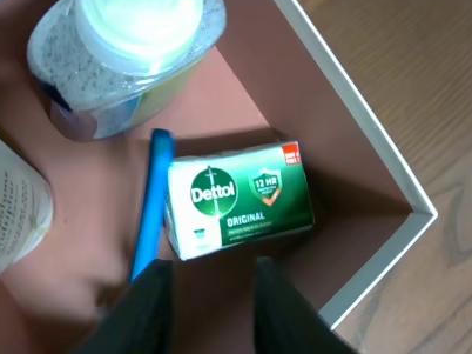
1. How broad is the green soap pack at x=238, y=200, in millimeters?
51 millimeters.
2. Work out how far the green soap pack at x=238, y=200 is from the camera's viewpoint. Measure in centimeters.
21.9 centimeters.
